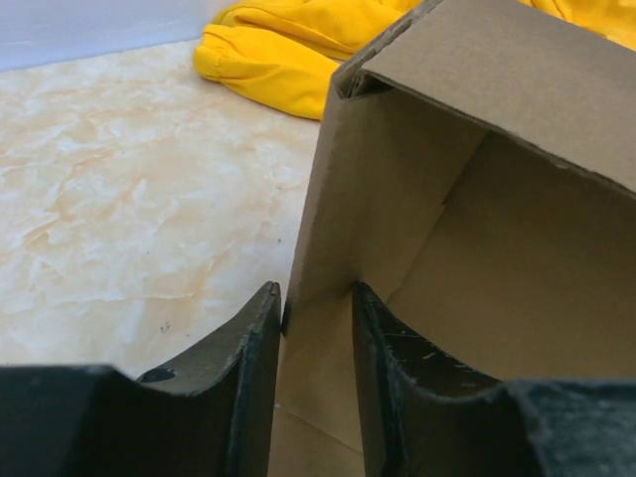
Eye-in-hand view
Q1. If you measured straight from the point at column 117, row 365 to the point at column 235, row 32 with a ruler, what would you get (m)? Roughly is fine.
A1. 0.30m

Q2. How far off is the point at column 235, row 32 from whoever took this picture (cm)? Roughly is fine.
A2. 38cm

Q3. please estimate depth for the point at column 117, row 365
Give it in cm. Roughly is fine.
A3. 21cm

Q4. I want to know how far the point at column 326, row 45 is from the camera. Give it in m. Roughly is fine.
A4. 0.40m

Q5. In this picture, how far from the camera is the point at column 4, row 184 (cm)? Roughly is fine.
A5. 26cm

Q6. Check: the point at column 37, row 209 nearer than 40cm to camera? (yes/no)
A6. yes

